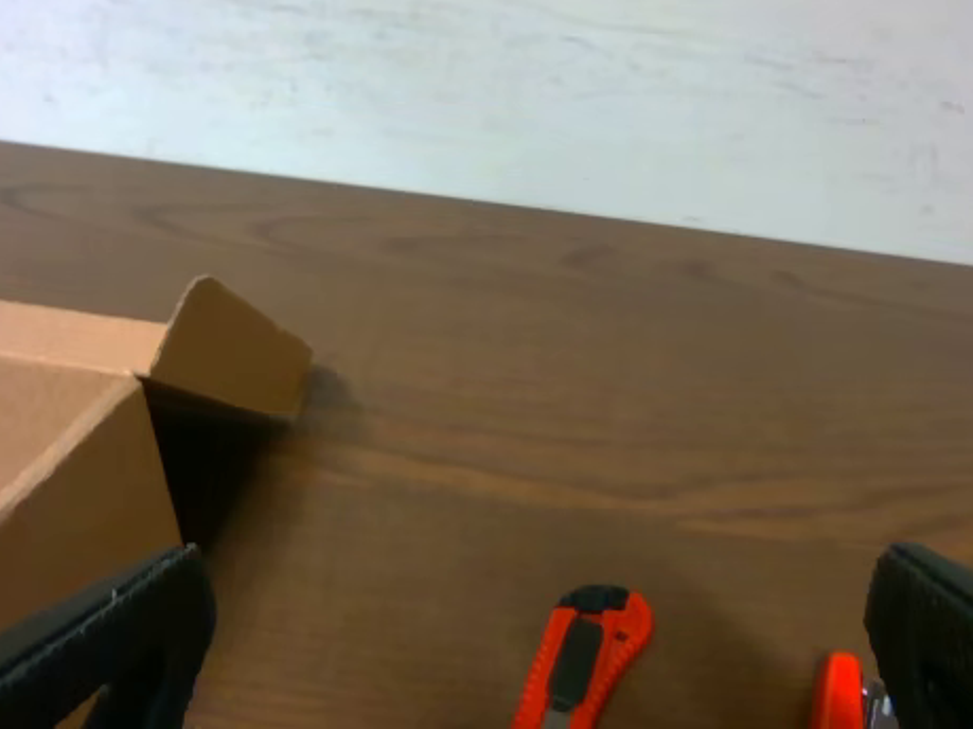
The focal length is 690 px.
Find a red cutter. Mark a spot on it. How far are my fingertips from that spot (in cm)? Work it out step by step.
Where the fingertips would meet: pixel (532, 597), depth ~ 9.5 cm
Red cutter: pixel (598, 630), depth ~ 25.4 cm
Ahead = object depth - fingertip depth = 25.4 - 9.5 = 15.9 cm
Right of the fingertips ~ 2.4 cm
Down from the fingertips ~ 7.1 cm
Straight-line distance = sqrt(ahead**2 + right**2 + down**2) = sqrt(15.9**2 + 2.4**2 + 7.1**2) = 17.6 cm
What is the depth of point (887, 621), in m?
0.092
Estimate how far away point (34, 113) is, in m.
0.577
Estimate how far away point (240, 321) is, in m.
0.270
